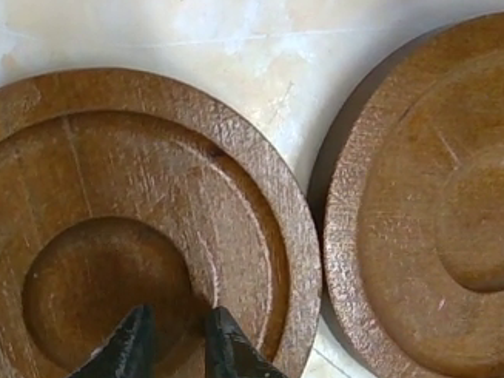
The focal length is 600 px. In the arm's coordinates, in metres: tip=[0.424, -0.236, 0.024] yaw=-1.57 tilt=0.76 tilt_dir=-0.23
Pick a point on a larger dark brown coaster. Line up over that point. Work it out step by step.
Larger dark brown coaster: at (84, 196)
Where the gripper would land: (178, 319)
Offset right in the image ≈ -0.023 m
Offset up in the image ≈ 0.032 m
Image right, in the arm's axes = (cos(yaw), sin(yaw)) = (cos(-1.57), sin(-1.57)) = (0.001, -1.000)
Image up, in the arm's axes = (-sin(yaw), cos(yaw)) = (1.000, 0.001)
Move = offset right × image right + offset up × image up = -0.023 × (0.001, -1.000) + 0.032 × (1.000, 0.001) = (0.032, 0.023) m
Goal = tip + move = (0.424, -0.236) + (0.032, 0.023) = (0.456, -0.213) m
Length of the move = √(0.032² + 0.023²) = 0.039 m
Already lined up (within 0.02 m)? 0.039 ≥ 0.02, so no
